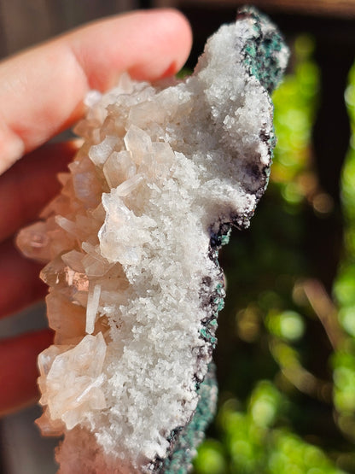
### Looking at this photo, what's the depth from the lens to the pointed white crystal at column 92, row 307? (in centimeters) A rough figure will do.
Approximately 18 centimeters.

